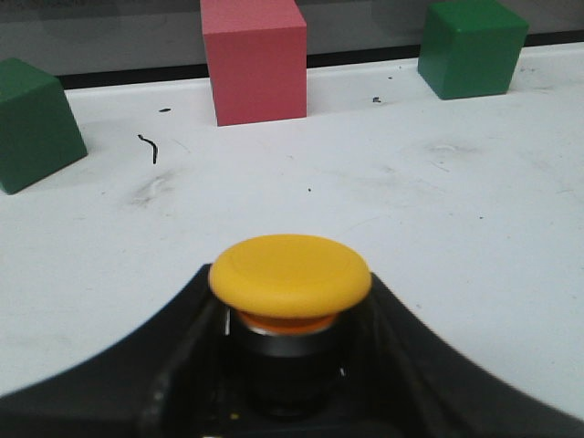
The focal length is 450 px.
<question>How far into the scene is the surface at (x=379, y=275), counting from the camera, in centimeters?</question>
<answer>Close to 19.7 centimeters.</answer>
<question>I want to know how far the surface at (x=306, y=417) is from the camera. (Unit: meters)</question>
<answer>Approximately 0.101 meters.</answer>
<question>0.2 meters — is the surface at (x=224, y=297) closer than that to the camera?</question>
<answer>yes</answer>
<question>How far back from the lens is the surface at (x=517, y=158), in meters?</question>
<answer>Estimated at 0.261 meters.</answer>
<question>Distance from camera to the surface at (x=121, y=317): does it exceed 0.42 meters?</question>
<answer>no</answer>
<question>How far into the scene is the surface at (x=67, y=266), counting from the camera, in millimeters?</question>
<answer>Its depth is about 201 millimeters.</answer>
